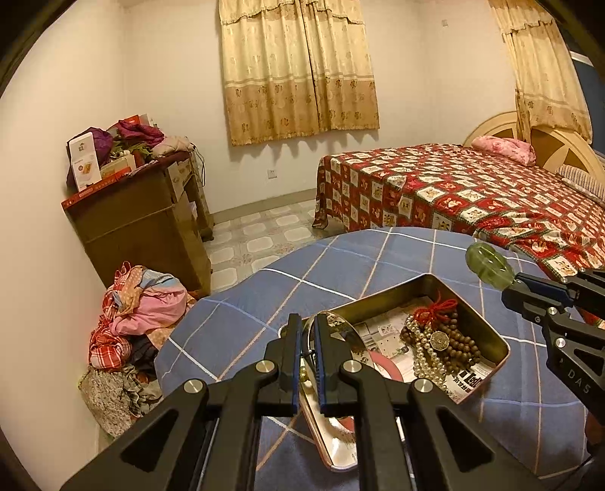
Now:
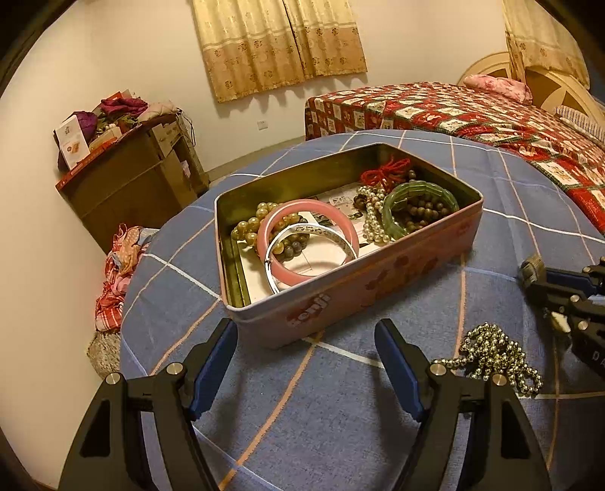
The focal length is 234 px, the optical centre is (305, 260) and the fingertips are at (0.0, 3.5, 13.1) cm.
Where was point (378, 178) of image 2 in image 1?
[428, 317]
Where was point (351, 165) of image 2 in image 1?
[401, 294]
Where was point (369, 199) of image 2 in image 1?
[419, 339]
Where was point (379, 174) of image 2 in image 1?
[430, 313]
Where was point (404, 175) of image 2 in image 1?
[448, 314]
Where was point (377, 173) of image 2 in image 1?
[427, 311]
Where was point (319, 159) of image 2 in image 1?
[375, 293]
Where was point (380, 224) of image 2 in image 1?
[430, 366]
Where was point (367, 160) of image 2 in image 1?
[413, 287]
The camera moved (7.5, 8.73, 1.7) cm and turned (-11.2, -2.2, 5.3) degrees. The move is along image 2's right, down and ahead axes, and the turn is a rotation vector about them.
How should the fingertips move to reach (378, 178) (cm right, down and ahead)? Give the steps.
Same point in image 1: (428, 317)
Lens distortion: too large to triangulate
Estimated depth ≈ 21.2 cm
Right of the camera ≈ 7.2 cm
Down from the camera ≈ -8.1 cm
Offset = (right, down, depth) - fingertips = (7.2, -8.1, 21.2) - (0.0, 3.5, 13.1) = (7.2, -11.6, 8.1) cm
Between the fingers? no
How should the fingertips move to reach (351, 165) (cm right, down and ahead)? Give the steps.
Same point in image 1: (401, 294)
Lens distortion: too large to triangulate
Estimated depth ≈ 24.8 cm
Right of the camera ≈ 5.4 cm
Down from the camera ≈ -10.9 cm
Offset = (right, down, depth) - fingertips = (5.4, -10.9, 24.8) - (0.0, 3.5, 13.1) = (5.4, -14.4, 11.7) cm
Between the fingers? no
